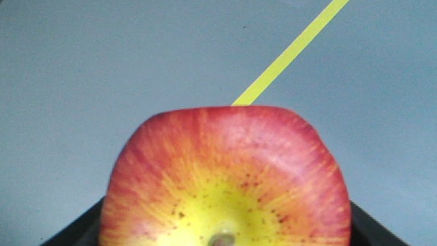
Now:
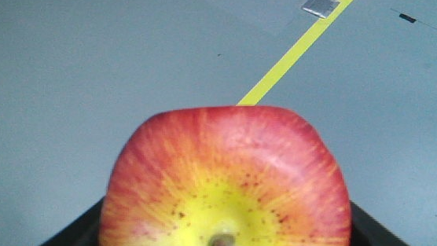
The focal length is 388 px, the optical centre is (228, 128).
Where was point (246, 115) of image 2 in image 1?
moved
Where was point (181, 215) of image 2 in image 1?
moved
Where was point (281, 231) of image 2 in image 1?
moved
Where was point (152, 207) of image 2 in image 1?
moved
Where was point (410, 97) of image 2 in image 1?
[430, 63]
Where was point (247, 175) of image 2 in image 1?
moved
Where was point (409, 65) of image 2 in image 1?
[428, 35]
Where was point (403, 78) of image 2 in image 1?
[423, 47]
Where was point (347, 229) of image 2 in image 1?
on the gripper
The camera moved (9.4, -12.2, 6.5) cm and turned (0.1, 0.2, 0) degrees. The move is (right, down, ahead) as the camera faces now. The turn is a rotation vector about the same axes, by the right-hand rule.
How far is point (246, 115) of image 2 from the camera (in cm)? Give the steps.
Match in image 1: it moved, so can't triangulate
Depth by eye: about 12.6 cm
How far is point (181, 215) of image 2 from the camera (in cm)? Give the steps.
Match in image 1: it moved, so can't triangulate
Depth by eye: about 9.6 cm
